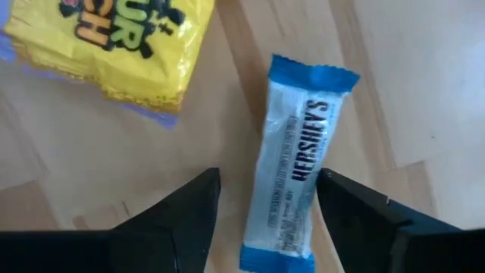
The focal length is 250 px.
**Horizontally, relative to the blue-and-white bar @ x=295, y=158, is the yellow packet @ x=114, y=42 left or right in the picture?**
left

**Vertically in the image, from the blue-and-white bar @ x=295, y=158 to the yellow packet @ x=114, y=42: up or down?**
up

